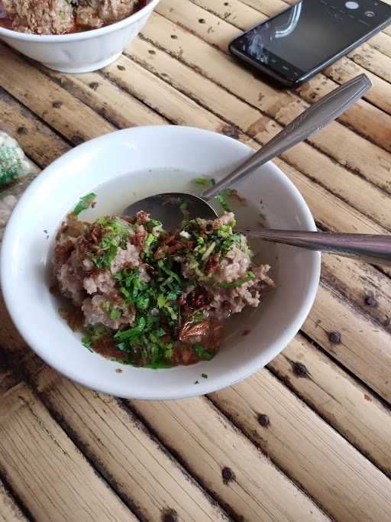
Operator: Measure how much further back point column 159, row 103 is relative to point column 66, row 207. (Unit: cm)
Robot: 9.8 centimeters
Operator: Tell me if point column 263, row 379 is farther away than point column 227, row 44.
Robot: no
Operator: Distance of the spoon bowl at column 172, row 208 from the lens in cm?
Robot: 41.9 centimeters
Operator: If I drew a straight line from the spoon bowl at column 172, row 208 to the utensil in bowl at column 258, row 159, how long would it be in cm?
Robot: 6.0 centimeters
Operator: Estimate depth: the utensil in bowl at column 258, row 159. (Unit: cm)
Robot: 39.5 centimeters
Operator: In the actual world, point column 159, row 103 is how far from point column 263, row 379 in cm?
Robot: 21.7 centimeters
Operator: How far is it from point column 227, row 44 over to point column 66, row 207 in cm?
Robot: 21.2 centimeters
